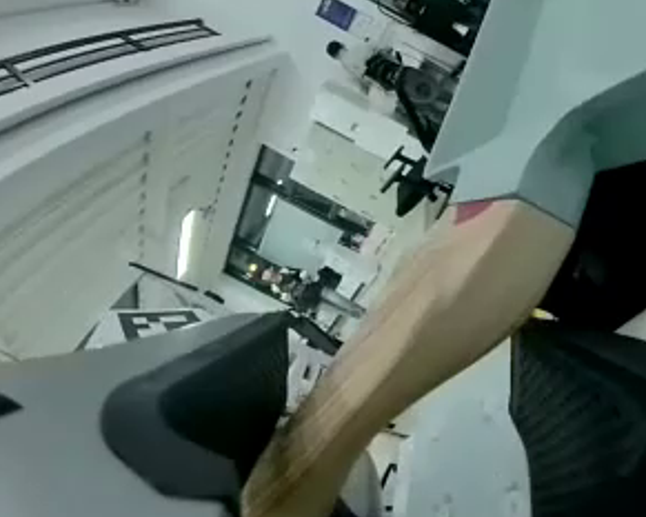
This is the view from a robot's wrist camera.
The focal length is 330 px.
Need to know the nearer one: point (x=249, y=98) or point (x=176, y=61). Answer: point (x=176, y=61)
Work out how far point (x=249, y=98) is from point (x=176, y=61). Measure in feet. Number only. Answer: 6.0
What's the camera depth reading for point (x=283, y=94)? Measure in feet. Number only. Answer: 13.9
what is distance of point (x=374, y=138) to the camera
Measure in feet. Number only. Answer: 12.6
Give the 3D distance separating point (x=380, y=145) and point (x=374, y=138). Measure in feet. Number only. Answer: 0.4
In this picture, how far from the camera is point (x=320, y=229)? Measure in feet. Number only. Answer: 18.5
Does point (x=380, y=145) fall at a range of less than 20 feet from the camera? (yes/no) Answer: yes
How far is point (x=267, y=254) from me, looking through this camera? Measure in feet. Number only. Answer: 20.7
